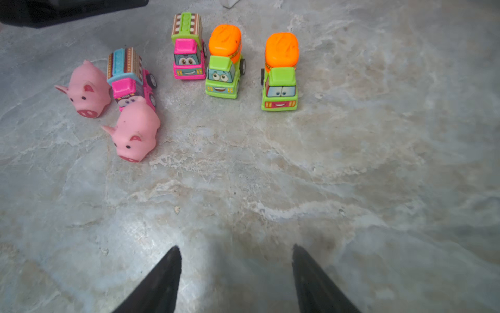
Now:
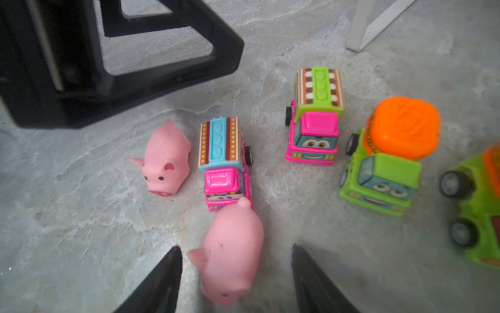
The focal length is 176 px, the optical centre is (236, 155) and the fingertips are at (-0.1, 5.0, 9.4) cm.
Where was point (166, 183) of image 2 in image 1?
[89, 102]
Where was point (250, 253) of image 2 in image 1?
[144, 123]
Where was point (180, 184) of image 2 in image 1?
[103, 107]
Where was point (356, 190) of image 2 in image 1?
[208, 84]
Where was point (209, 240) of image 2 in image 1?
[118, 122]
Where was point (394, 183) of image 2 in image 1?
[218, 71]
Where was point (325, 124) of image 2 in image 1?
[187, 46]
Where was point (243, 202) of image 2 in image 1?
[140, 99]
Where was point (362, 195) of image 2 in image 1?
[212, 87]
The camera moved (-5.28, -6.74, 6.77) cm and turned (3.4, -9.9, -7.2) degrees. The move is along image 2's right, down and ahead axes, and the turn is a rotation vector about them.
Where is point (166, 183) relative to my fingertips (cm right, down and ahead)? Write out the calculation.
Same point in image 1: (89, 102)
Lens distortion: small, but non-square pixels can throw off triangulation
Depth ≈ 11.7 cm
Right of the camera ≈ -4.7 cm
Down from the camera ≈ 1.7 cm
From the fingertips = (right, down, depth) - fingertips = (-4.7, 1.7, 11.7) - (-0.1, 5.0, 9.4) = (-4.6, -3.3, 2.3) cm
Between the fingers? no
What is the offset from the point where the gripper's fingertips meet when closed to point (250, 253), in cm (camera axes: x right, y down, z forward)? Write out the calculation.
Same point in image 1: (144, 123)
Lens distortion: small
Corrected for the turn = (144, 123) rotated by (-3.4, 9.9, 7.2) degrees = (184, 127)
Disparity in y = 127 - 253 = -126 px
Pixels from centre = 127 - 155 = -28 px
Depth = (focal length · move down - pixels from centre · move ahead) / disparity = (176 · (-6.74) - (-28) · 6.77) / (-126) = (-1186.24 - (-189.56)) / (-126) = -996.68 / (-126) = 7.9 cm
Right of the camera ≈ 0.6 cm
Down from the camera ≈ 4.1 cm
From the fingertips = (right, down, depth) - fingertips = (0.6, 4.1, 7.9) - (-0.1, 5.0, 9.4) = (0.7, -0.9, -1.5) cm
Between the fingers? maybe
